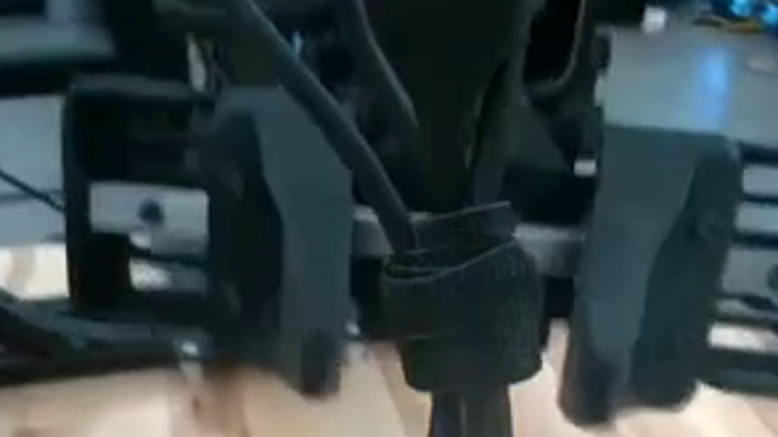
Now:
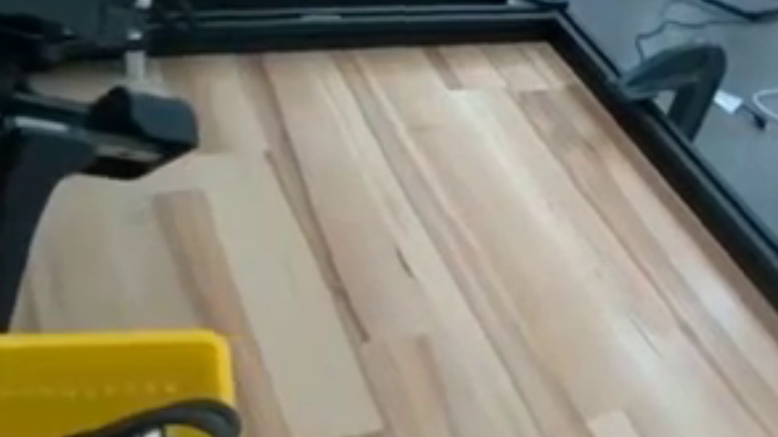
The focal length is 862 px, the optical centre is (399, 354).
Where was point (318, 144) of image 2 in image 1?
[528, 422]
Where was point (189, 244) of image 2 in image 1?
out of view
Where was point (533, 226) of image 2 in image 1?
out of view
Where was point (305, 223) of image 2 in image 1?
out of view
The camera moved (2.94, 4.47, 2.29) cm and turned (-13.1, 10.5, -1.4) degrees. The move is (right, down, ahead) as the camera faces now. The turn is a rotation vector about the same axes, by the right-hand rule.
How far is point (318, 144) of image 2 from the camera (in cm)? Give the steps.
Same point in image 1: (528, 422)
Lens distortion: small
Corrected for the turn = (528, 422) rotated by (13.1, -10.5, 1.4) degrees = (370, 225)
Disparity in y = 225 − 144 = 81 px
Pixels from centre = 225 − 354 = -129 px
Depth = (focal length × move down − pixels from centre × move ahead) / disparity = (862 × 4.47 − (-129) × 2.29) / 81 = (3853.14 − (-295.41)) / 81 = 4148.55 / 81 = 51.2 cm
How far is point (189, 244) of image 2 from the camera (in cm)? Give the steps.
Same point in image 1: out of view, so can't triangulate
Depth ≈ 44.0 cm
